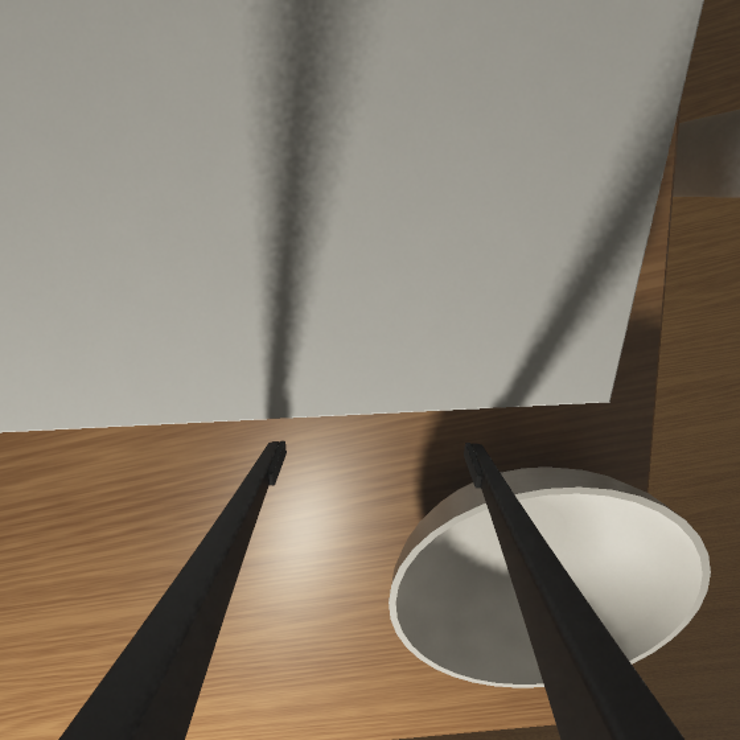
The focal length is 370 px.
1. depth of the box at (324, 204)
98 mm
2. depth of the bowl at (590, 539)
187 mm
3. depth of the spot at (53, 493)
188 mm
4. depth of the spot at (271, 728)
289 mm
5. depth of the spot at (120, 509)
192 mm
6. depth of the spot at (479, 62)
85 mm
